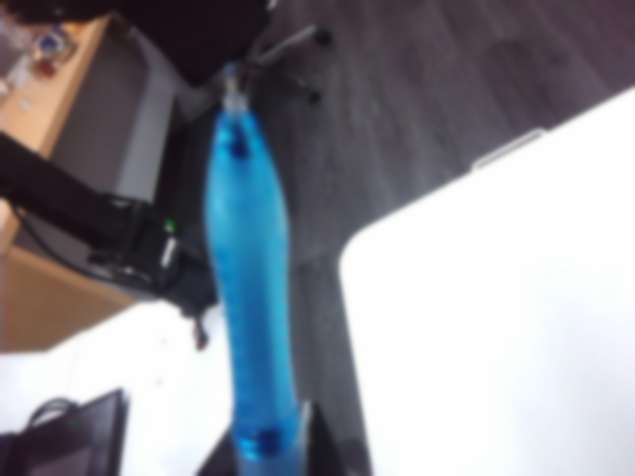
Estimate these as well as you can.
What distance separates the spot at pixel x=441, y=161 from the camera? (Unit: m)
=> 1.43 meters.
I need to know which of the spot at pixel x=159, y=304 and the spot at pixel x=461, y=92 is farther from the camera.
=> The spot at pixel x=461, y=92.
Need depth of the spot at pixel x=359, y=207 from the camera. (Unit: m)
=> 1.54 meters.
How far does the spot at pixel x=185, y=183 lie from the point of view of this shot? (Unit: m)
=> 2.27 meters.
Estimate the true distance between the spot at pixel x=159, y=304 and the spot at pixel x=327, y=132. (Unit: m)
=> 1.34 meters.
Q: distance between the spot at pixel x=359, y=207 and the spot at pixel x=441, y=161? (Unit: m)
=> 0.30 meters.
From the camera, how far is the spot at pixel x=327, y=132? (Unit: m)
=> 1.85 meters.
